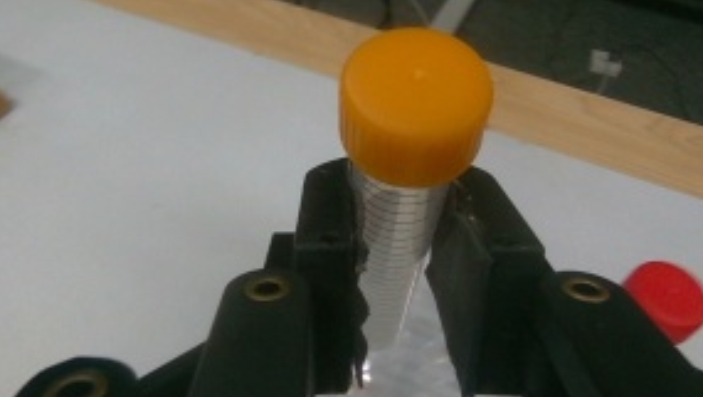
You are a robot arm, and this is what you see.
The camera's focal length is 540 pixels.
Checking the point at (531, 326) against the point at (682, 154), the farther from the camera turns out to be the point at (682, 154).
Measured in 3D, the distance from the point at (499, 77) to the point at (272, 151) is 20.0 cm.
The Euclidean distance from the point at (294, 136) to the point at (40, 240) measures 15.7 cm.
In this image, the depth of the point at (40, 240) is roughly 28.8 cm.
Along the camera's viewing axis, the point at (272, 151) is 33.7 cm out.
